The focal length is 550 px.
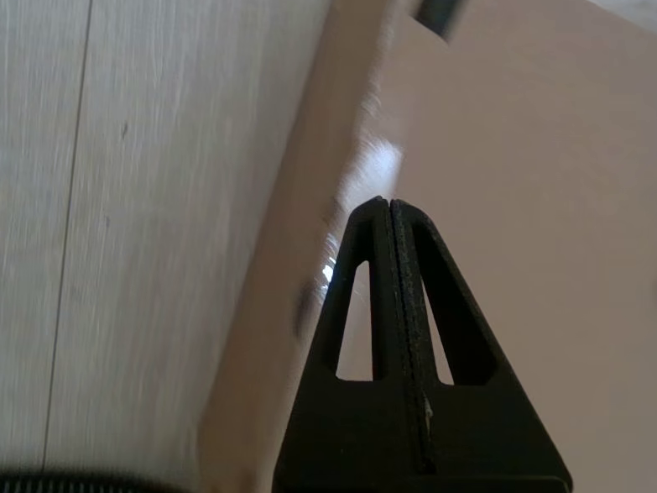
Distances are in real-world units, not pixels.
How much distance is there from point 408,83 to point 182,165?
0.16 m

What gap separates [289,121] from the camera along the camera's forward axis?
0.34 m

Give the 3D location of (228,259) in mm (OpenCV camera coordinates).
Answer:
(-67, 8, 364)

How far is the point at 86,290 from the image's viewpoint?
0.35 m

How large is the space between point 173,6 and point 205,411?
265 mm

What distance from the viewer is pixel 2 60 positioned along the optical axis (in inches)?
11.70

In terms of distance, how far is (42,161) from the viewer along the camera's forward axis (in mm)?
319

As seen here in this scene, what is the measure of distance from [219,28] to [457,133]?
0.16 metres

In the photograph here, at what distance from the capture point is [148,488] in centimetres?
40.0

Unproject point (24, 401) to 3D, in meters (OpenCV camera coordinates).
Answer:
(-0.201, 0.103, 0.363)

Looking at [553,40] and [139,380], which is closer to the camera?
[553,40]

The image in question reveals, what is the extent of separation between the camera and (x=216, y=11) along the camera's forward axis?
31.3 cm

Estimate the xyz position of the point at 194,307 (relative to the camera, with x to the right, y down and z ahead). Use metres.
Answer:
(-0.091, 0.041, 0.369)

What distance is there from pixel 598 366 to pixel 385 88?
7.89 inches

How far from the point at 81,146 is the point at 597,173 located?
0.947 ft

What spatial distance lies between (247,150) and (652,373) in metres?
0.28

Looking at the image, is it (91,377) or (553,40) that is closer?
(553,40)

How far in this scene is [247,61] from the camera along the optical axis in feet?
1.07

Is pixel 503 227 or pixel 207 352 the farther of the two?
pixel 207 352

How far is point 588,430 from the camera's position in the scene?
1.023 ft

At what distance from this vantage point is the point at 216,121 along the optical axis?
33.4cm
